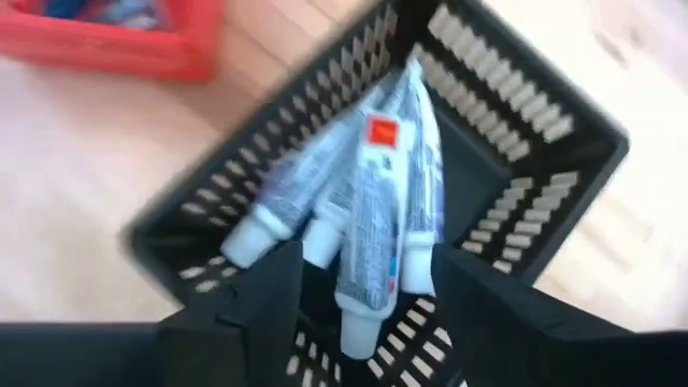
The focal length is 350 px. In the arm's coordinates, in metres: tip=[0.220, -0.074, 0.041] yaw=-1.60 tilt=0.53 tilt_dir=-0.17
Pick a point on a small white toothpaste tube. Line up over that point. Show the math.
Small white toothpaste tube: at (367, 291)
Where the gripper would land: (361, 254)
Offset right in the image: about 0.002 m
Offset up in the image: about -0.015 m
Image right, in the arm's axes = (cos(yaw), sin(yaw)) = (cos(-1.60), sin(-1.60)) = (-0.029, -1.000)
Image up, in the arm's axes = (-sin(yaw), cos(yaw)) = (1.000, -0.029)
Move = offset right * image right + offset up * image up = 0.002 * (-0.029, -1.000) + (-0.015) * (1.000, -0.029) = (-0.015, -0.002) m
Target = tip + move = (0.220, -0.074) + (-0.015, -0.002) = (0.205, -0.076) m
Length of the move = sqrt((-0.015)^2 + (-0.002)^2) = 0.015 m
Already lined up (within 0.02 m)? 0.015 < 0.02, so yes
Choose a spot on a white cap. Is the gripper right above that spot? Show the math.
White cap: at (359, 327)
Where the gripper would land: (361, 254)
Offset right in the image: about 0.001 m
Offset up in the image: about -0.030 m
Image right, in the arm's axes = (cos(yaw), sin(yaw)) = (cos(-1.60), sin(-1.60)) = (-0.029, -1.000)
Image up, in the arm's axes = (-sin(yaw), cos(yaw)) = (1.000, -0.029)
Move = offset right * image right + offset up * image up = 0.001 * (-0.029, -1.000) + (-0.030) * (1.000, -0.029) = (-0.030, 0.000) m
Target = tip + move = (0.220, -0.074) + (-0.030, 0.000) = (0.190, -0.074) m
Length of the move = sqrt((-0.030)^2 + 0.000^2) = 0.030 m
Lined up (within 0.02 m)? 0.030 >= 0.02, so no
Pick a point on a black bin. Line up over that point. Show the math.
Black bin: at (533, 148)
Where the gripper would land: (361, 254)
Offset right in the image: about 0.086 m
Offset up in the image: about 0.050 m
Image right, in the arm's axes = (cos(yaw), sin(yaw)) = (cos(-1.60), sin(-1.60)) = (-0.029, -1.000)
Image up, in the arm's axes = (-sin(yaw), cos(yaw)) = (1.000, -0.029)
Move = offset right * image right + offset up * image up = 0.086 * (-0.029, -1.000) + 0.050 * (1.000, -0.029) = (0.048, -0.087) m
Target = tip + move = (0.220, -0.074) + (0.048, -0.087) = (0.268, -0.161) m
Length of the move = sqrt(0.048^2 + (-0.087)^2) = 0.099 m
Already lined up (within 0.02 m)? 0.099 >= 0.02, so no
